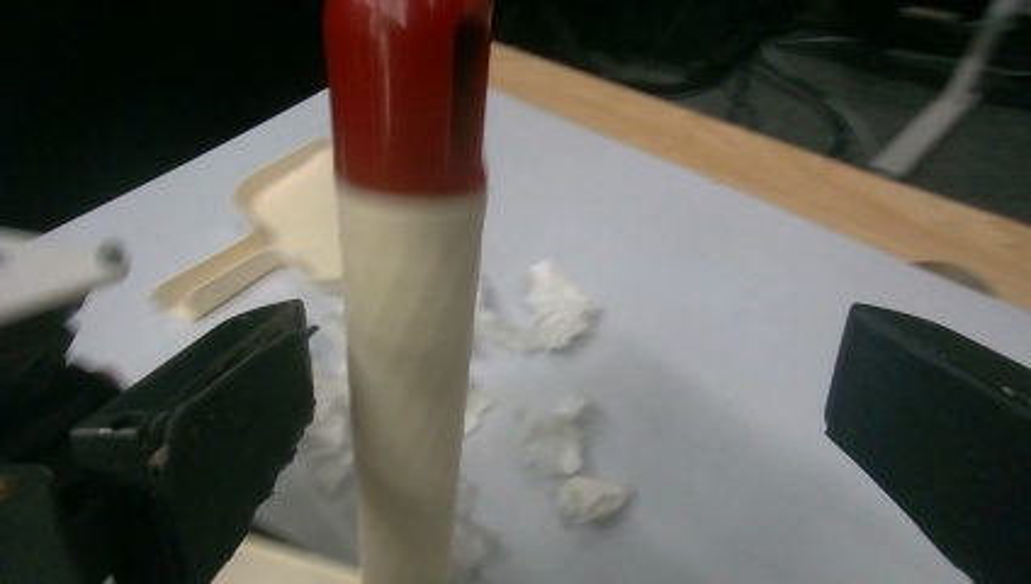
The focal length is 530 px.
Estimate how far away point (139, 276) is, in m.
0.396
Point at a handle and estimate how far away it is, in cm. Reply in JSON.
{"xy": [195, 293], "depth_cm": 34.6}
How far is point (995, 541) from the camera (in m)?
0.062
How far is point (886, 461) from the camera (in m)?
0.077
